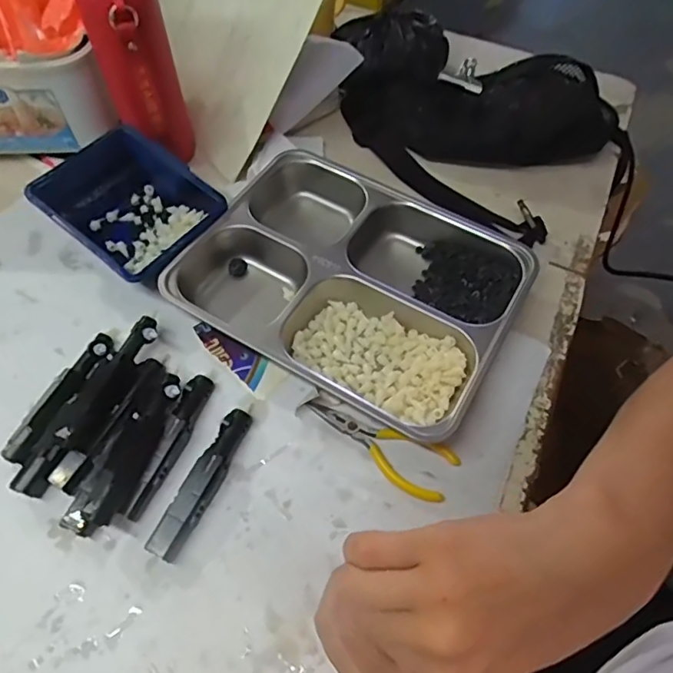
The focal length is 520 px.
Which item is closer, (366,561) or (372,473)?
(366,561)

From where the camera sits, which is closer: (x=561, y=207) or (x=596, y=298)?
(x=561, y=207)

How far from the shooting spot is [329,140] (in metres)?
0.596

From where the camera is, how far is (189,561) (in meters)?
0.385

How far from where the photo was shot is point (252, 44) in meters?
0.523

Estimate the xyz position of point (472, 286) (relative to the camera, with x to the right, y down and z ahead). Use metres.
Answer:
(0.124, -0.045, 0.476)

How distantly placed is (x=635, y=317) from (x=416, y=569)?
1331 millimetres

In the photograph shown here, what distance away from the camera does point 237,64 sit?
1.755 feet

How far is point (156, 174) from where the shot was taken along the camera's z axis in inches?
20.26

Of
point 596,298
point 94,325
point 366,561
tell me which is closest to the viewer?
point 366,561

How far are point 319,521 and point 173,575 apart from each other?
0.370 feet

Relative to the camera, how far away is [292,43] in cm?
49.0

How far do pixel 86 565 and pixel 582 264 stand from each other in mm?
499

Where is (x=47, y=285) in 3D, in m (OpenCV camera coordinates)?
(-0.269, -0.048, 0.487)

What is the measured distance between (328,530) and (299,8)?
458 mm

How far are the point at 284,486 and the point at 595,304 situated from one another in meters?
1.230

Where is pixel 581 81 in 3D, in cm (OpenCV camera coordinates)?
(25.2, -26.2, 53.9)

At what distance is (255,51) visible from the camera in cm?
52.0

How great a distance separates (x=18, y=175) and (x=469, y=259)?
1.550 ft

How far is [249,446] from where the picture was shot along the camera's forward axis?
16.68 inches

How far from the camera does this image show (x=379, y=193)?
502 millimetres

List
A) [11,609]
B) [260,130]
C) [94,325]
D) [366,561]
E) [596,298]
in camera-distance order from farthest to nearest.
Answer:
[596,298]
[260,130]
[94,325]
[11,609]
[366,561]

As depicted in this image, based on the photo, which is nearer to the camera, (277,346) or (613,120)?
(277,346)
